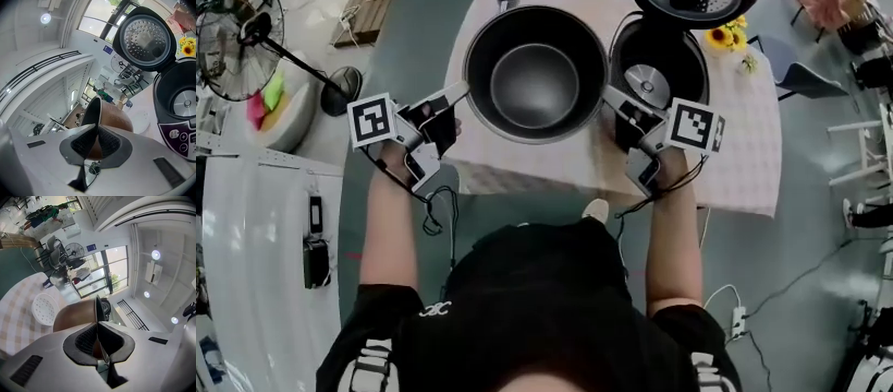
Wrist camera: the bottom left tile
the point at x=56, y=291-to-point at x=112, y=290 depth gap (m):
4.44
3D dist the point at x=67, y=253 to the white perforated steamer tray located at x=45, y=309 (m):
2.93
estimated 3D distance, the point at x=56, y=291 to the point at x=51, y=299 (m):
0.19
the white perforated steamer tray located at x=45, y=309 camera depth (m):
0.31
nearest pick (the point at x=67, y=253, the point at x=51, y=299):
point at x=51, y=299
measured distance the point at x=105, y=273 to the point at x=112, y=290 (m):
1.75
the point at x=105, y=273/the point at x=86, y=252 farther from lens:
point at x=105, y=273
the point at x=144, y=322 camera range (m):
3.78
